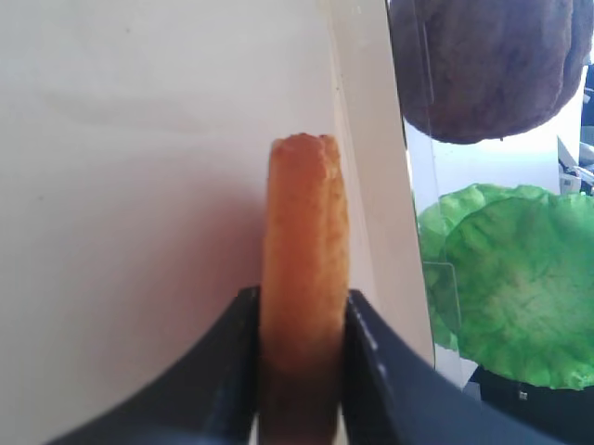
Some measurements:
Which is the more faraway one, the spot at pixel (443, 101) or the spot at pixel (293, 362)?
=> the spot at pixel (443, 101)
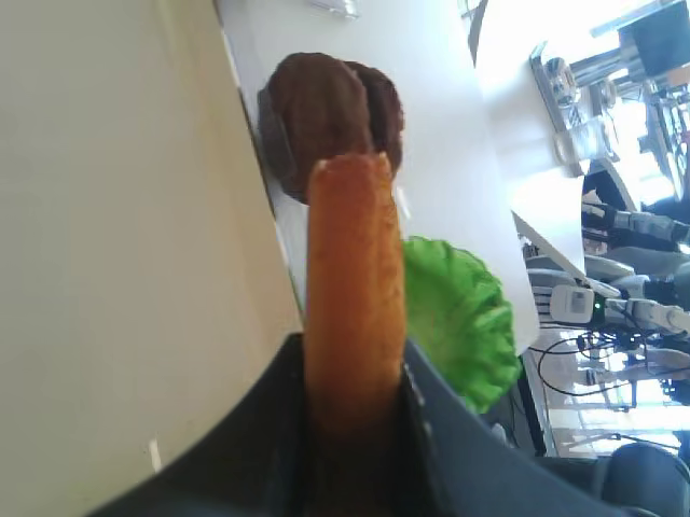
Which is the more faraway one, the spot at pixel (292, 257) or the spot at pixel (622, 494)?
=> the spot at pixel (622, 494)
